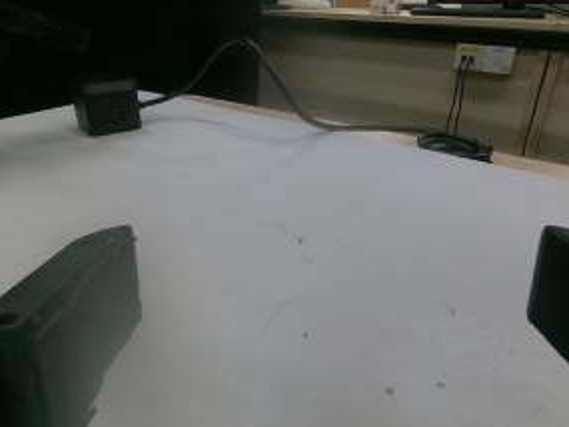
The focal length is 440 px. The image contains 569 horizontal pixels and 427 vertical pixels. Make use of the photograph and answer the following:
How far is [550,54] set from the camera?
48.86 inches

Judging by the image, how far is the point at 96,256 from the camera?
7.6 centimetres

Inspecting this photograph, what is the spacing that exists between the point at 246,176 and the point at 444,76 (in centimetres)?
125.1

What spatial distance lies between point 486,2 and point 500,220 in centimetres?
147.0

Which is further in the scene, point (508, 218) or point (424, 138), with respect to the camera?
point (424, 138)

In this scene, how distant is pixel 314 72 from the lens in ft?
5.495

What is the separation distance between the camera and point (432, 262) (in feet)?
0.856

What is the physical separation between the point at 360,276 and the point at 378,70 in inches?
56.09

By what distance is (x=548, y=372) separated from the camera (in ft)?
0.607

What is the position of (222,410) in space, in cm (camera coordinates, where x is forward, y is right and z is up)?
(17.0, -2.4, -7.7)

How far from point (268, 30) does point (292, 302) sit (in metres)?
1.671

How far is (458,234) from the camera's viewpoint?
292 mm

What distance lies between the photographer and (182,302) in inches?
8.97

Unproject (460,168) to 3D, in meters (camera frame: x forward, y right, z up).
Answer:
(0.395, 0.161, 0.041)

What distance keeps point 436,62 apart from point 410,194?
1240mm

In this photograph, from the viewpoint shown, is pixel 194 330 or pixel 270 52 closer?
pixel 194 330

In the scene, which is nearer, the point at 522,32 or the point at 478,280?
the point at 478,280

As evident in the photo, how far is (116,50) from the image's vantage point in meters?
1.079

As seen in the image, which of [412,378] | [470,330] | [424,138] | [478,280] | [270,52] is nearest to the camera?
[412,378]

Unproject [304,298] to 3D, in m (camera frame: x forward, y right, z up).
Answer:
(0.231, 0.011, -0.045)

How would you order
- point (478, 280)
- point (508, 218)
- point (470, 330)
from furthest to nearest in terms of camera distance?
point (508, 218)
point (478, 280)
point (470, 330)

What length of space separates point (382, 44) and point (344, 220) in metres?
1.353

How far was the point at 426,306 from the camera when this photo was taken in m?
0.225
